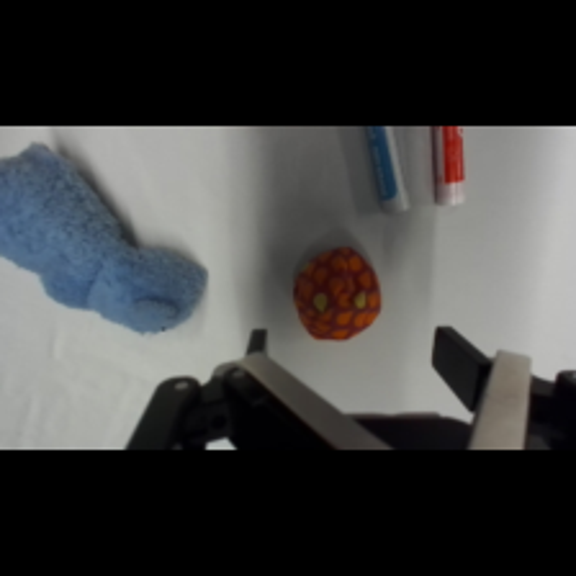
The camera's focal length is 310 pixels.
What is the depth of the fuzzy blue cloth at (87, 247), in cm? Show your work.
True size ≈ 6.6 cm
Endpoints: (49, 295), (112, 216)
Size in the image = √((112 - 49)² + (295 - 216)²) = 101 px
Depth = focal length × true size / size in the image = 310 × 6.6 / 101 = 20.3 cm
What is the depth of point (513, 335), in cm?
27.0
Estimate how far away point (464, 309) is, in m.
0.26
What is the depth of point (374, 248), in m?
0.25
